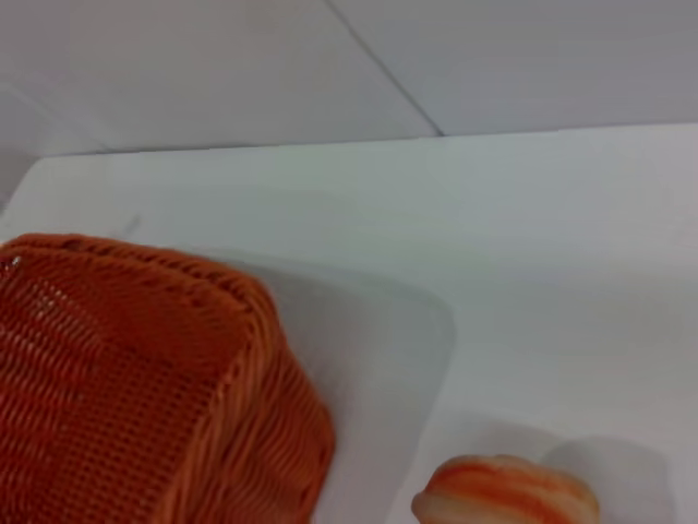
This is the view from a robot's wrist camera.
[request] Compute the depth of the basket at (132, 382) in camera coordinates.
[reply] Around 40.8cm
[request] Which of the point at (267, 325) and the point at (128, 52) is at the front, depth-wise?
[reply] The point at (267, 325)
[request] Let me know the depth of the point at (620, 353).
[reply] Around 24.7cm
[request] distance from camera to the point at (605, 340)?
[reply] Around 25.3cm
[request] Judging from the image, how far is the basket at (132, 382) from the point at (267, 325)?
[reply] Around 21.1cm
